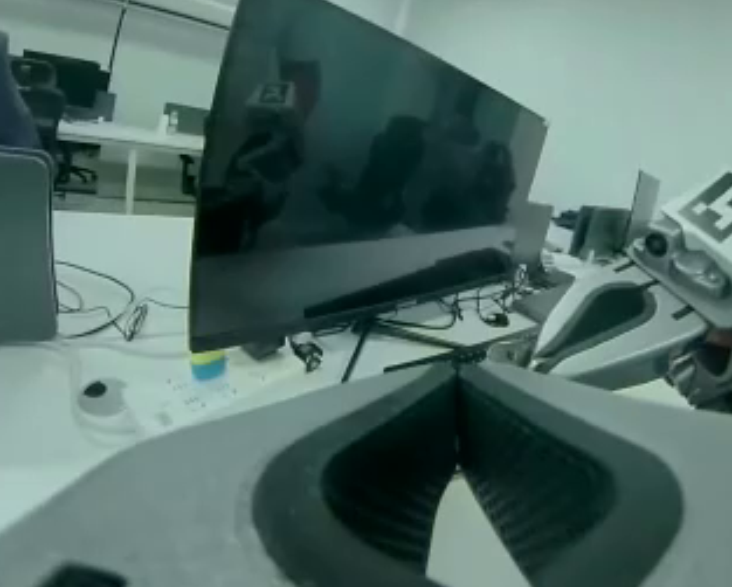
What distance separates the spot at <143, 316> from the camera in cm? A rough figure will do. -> 58
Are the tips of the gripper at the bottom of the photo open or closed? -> Closed, or very nearly
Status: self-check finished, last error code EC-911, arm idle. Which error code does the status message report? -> EC-911
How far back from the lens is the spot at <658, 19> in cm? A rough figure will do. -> 132
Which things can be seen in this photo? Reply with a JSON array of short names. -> ["large black monitor", "white desks", "cables", "white power strip", "blue and yellow object", "gripper fingers", "second gripper", "black-and-white square marker", "office chair"]
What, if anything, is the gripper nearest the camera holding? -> It doesn't appear to be holding anything.
